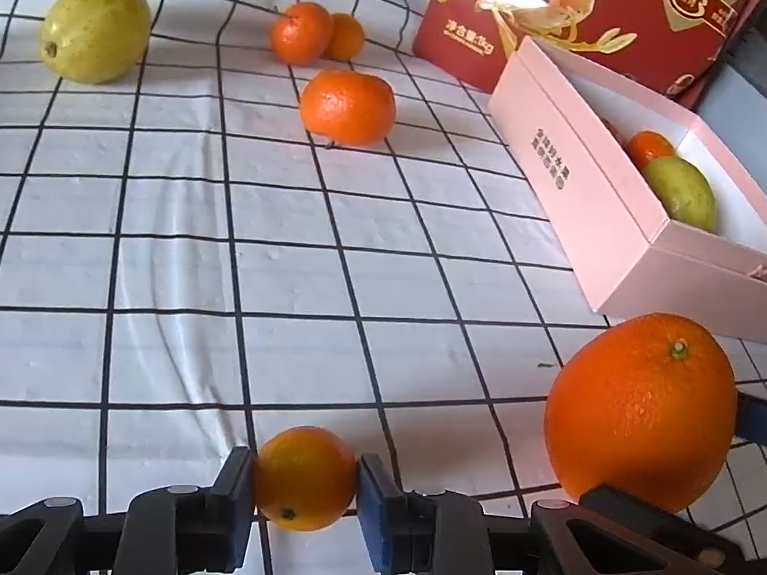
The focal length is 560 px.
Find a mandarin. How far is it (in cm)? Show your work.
Position in the image: (347, 108)
Edges: (300, 96), (395, 119)
Size in the image = sqrt((395 - 300)**2 + (119 - 96)**2) = 98 px
True size ~ 5.0 cm
Depth = focal length * true size / size in the image = 560 * 5.0 / 98 = 28.6 cm
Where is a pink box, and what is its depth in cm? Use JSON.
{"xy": [744, 281], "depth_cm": 24.9}
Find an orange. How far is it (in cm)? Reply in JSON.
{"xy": [640, 413], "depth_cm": 14.7}
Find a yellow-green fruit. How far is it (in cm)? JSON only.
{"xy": [96, 29], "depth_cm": 24.7}
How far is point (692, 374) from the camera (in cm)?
14.1
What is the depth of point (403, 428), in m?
0.20
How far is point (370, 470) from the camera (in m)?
0.13
